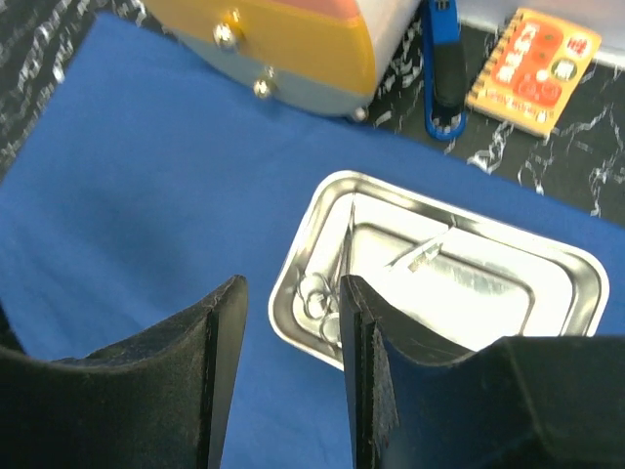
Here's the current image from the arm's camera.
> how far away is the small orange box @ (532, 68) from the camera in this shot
13.8 inches.
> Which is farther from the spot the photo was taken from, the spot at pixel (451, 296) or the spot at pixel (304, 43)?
The spot at pixel (451, 296).
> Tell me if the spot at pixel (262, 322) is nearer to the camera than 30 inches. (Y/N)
Y.
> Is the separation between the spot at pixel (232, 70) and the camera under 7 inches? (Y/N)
N.
